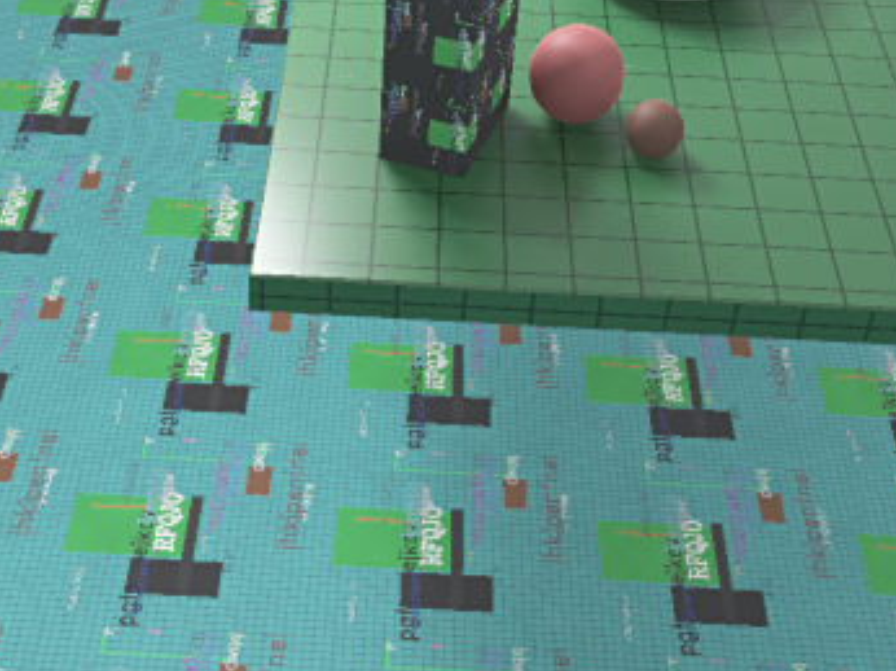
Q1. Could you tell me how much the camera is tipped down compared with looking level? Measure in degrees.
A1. 39°

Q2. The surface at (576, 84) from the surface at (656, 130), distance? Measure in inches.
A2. 2.5 inches

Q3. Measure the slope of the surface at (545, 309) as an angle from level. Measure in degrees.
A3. 90°

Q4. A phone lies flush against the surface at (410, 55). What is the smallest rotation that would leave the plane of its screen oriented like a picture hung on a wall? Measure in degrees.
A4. 0°

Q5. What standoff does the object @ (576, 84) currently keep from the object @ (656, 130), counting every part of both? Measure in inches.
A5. 0.7 inches

